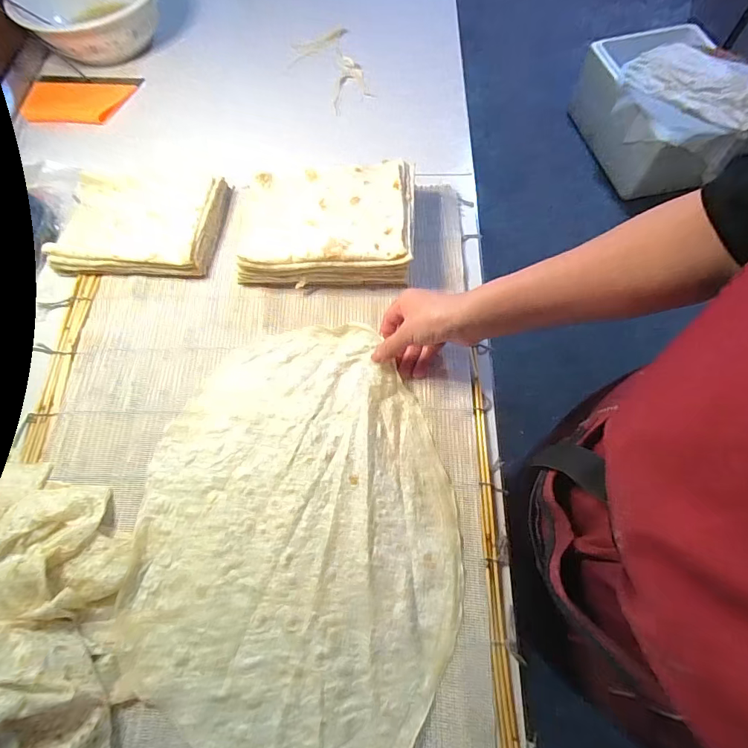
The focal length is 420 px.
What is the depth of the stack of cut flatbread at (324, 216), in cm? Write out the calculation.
Opposite edges: (240, 226), (412, 226)
Actual size ≈ 23.1 cm
Size in pixels = 412 − 240 = 172 px
Depth = focal length × actual size ÷ size in pixels = 420 × 23.1 ÷ 172 = 56.4 cm
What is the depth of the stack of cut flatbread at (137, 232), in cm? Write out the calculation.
Opposite edges: (44, 247), (215, 251)
Actual size ≈ 24.1 cm
Size in pixels = √((215 − 44)² + (251 − 247)²) = 171 px
Depth = focal length × actual size ÷ size in pixels = 420 × 24.1 ÷ 171 = 59.2 cm
